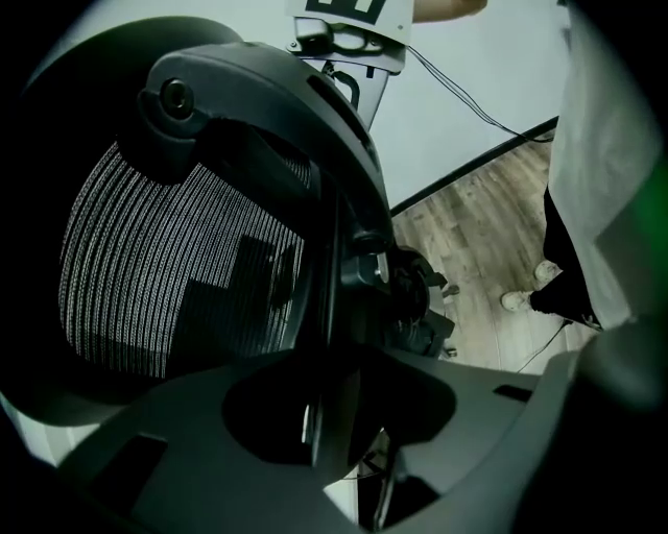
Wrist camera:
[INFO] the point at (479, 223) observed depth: 29.0 in
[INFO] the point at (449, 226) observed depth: 34.6 in
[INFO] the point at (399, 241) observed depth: 45.1 in
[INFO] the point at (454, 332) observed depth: 28.6 in
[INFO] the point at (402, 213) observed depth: 46.3 in
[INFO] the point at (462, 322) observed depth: 27.7 in
